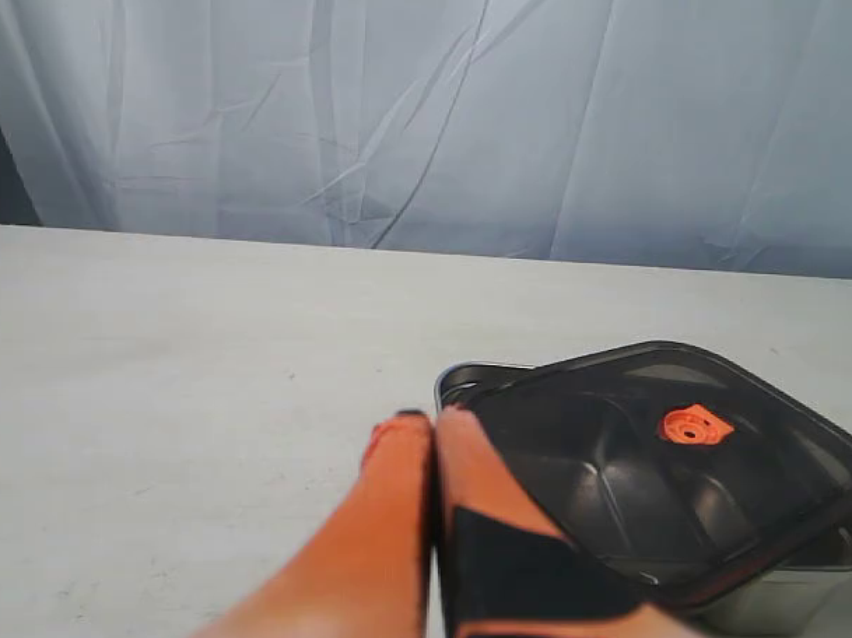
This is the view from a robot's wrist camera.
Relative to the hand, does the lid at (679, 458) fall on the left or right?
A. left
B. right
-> B.
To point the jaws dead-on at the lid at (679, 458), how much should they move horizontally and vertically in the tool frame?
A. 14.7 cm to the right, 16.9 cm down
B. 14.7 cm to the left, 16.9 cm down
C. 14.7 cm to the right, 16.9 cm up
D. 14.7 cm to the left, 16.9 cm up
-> A.
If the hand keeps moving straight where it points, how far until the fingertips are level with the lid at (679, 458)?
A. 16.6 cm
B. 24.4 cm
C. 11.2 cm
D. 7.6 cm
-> B.
